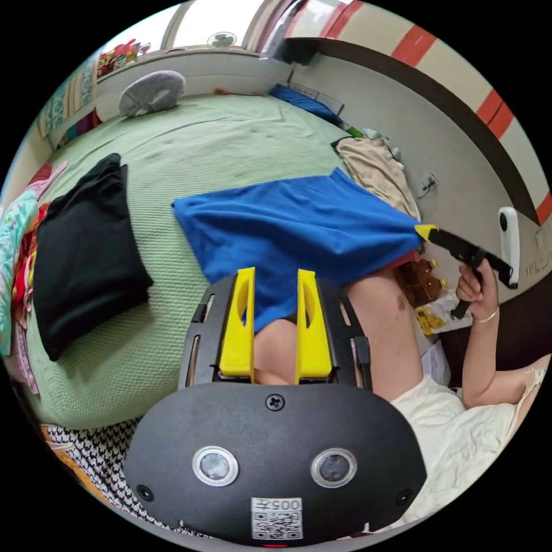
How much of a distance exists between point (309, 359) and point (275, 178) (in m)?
0.38

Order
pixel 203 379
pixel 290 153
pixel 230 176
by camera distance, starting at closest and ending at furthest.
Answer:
1. pixel 203 379
2. pixel 230 176
3. pixel 290 153

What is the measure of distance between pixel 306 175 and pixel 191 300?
0.40m

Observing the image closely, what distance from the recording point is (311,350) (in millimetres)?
71

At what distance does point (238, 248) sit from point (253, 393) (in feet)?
0.74

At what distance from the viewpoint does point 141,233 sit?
0.21m

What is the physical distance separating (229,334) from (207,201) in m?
0.27

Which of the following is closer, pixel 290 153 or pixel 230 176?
pixel 230 176

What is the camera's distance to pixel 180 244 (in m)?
0.23

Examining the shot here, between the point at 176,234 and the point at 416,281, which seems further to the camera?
the point at 416,281

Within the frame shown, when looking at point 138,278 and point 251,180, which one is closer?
point 138,278

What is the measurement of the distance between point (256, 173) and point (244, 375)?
1.302 feet

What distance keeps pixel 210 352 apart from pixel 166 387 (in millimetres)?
217

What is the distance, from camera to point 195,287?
0.720ft

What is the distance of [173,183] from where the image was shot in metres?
0.26

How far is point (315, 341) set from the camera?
7.5 centimetres

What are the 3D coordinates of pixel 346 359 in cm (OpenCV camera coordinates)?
(3.2, 3.8, 6.7)

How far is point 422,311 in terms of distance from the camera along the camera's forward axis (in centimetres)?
92.7

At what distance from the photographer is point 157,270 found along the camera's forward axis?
206 millimetres

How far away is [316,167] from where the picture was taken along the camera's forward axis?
1.305ft

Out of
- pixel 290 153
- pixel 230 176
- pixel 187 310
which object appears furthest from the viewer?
pixel 290 153

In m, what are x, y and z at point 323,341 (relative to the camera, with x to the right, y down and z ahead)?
(0.022, 0.031, 0.075)

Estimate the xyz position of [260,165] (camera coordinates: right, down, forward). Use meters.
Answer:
(-0.046, -0.282, 0.344)
